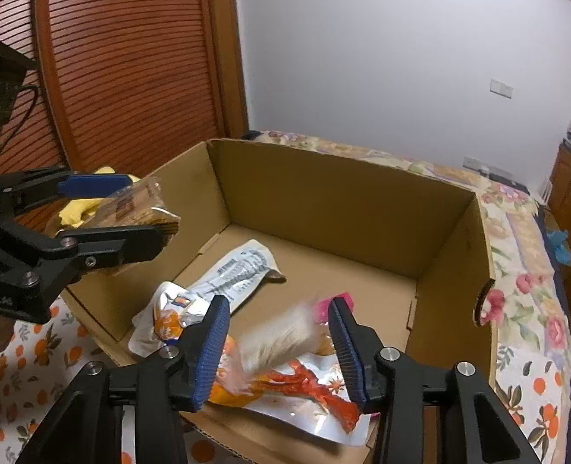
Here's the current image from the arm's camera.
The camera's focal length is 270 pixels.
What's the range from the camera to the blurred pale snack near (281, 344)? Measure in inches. 4.7
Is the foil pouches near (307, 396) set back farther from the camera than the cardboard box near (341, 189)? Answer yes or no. no
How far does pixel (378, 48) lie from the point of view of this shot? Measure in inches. 53.7
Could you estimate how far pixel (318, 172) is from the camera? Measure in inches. 10.3
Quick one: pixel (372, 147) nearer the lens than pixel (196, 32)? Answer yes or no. no
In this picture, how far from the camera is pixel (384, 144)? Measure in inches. 70.8
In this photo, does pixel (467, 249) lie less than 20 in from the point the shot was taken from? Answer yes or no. yes
